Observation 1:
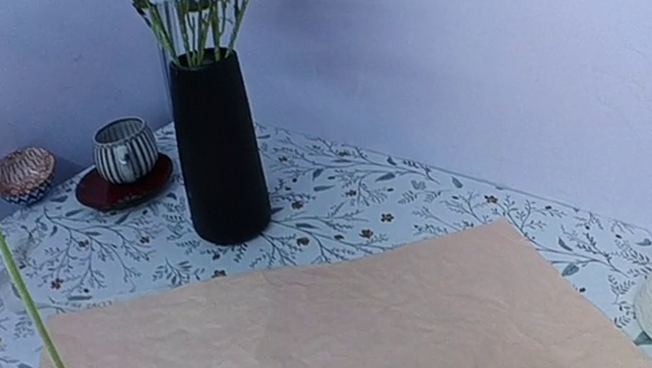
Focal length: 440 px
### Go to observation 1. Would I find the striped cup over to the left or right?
left

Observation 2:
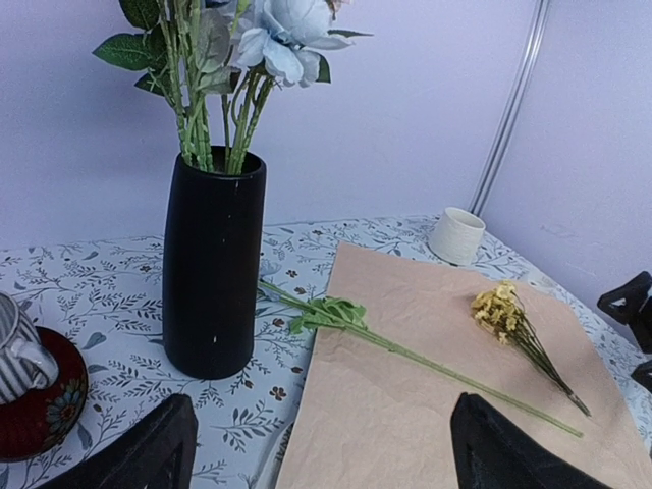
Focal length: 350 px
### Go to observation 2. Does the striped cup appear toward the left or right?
left

